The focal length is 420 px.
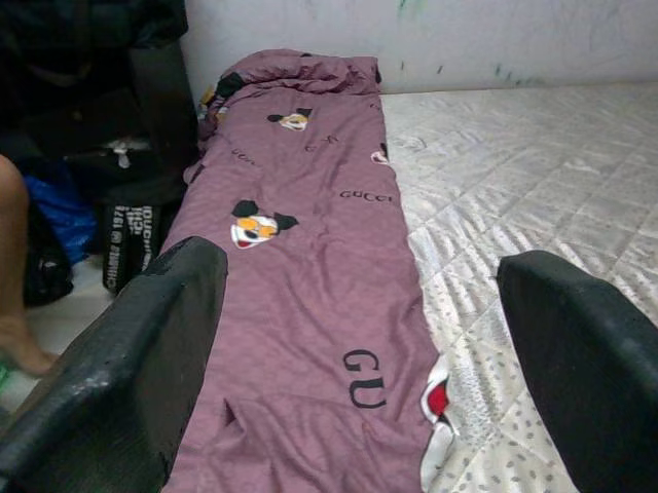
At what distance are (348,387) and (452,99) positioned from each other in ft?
3.48

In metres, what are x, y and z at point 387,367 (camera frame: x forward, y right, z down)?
(0.487, 0.066, 0.146)

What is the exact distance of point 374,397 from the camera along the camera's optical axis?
1.500 feet

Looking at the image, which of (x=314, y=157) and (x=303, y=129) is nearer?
(x=314, y=157)

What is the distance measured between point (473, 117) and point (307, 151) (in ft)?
1.65

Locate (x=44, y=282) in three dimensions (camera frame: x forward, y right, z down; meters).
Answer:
(1.162, -0.800, 0.114)

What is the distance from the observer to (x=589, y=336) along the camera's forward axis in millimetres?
69

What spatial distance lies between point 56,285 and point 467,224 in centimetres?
112.9

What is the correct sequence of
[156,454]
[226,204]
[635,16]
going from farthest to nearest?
1. [635,16]
2. [226,204]
3. [156,454]

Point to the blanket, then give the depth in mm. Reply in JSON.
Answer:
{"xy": [307, 267], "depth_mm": 641}

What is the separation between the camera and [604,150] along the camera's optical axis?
955 millimetres

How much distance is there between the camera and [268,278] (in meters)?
0.63

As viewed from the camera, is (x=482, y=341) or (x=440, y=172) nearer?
(x=482, y=341)

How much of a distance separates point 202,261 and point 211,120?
1.30 m

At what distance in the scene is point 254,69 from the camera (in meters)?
1.23

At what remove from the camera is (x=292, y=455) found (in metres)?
0.35

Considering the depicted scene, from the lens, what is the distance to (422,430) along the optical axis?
1.378 ft

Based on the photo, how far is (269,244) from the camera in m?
0.70
